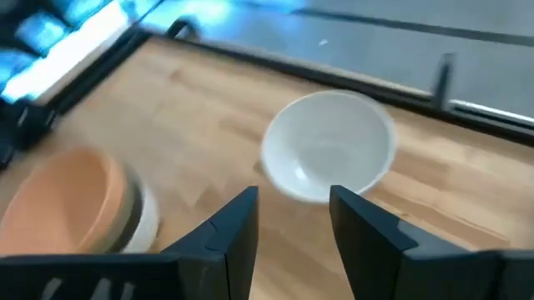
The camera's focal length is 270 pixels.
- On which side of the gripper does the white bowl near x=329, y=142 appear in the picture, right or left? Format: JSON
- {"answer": "right"}
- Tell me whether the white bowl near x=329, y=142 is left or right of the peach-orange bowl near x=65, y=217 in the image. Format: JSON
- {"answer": "right"}
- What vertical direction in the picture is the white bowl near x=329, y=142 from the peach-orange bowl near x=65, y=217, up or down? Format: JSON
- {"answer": "up"}
